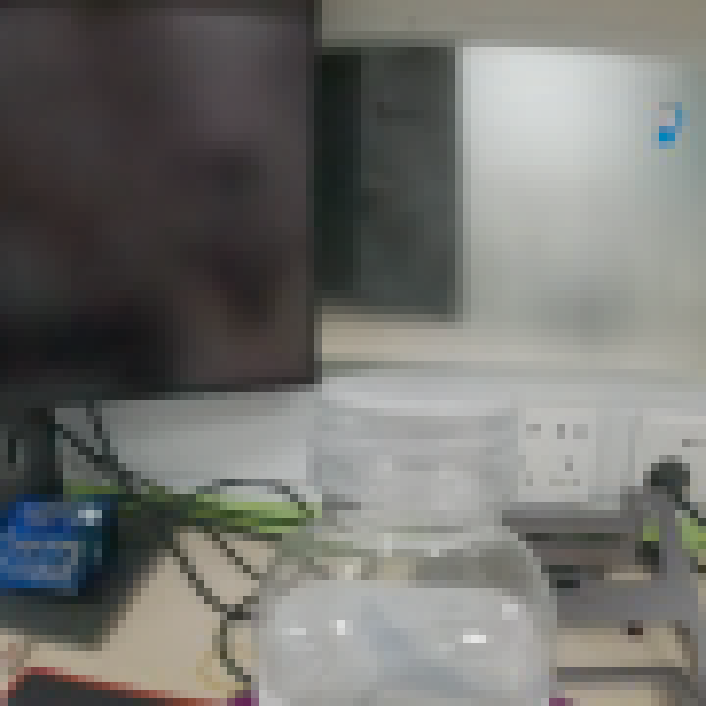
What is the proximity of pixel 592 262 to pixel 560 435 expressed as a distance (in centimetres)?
13.9

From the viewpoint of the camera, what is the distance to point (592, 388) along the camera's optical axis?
0.519 m

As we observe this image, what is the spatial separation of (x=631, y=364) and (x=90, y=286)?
42.1 cm

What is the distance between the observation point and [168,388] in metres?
0.492

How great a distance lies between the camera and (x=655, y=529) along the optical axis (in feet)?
1.516

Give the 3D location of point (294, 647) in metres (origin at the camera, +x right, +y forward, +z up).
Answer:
(-0.009, 0.098, -0.044)

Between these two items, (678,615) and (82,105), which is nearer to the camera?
(678,615)

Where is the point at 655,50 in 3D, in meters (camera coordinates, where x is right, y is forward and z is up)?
(0.229, 0.458, 0.240)

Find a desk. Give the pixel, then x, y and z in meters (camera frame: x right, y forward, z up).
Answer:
[145,655], at (-0.147, 0.426, -0.205)

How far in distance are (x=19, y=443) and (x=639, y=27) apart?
24.92 inches

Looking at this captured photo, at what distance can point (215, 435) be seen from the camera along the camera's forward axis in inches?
22.98

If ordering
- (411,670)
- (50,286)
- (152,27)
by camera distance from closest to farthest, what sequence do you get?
1. (411,670)
2. (152,27)
3. (50,286)

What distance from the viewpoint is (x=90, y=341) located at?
0.473 metres

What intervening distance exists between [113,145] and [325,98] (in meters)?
0.170

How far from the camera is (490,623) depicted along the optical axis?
0.311 feet

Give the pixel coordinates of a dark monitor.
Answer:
(19,192)

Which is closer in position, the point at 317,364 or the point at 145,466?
the point at 317,364

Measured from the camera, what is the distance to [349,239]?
1.769ft

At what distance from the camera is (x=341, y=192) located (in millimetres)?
531
